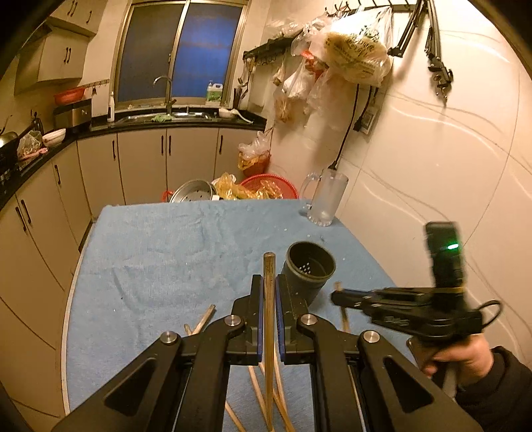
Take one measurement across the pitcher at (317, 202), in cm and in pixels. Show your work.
Physical span ≈ 16.0 cm
Opposite edges: (310, 220), (331, 169)
Apparent span = √((331 - 310)² + (220 - 169)²) = 55 px
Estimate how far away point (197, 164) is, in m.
1.379
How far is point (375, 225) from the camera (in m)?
0.624
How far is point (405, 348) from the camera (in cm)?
28.7
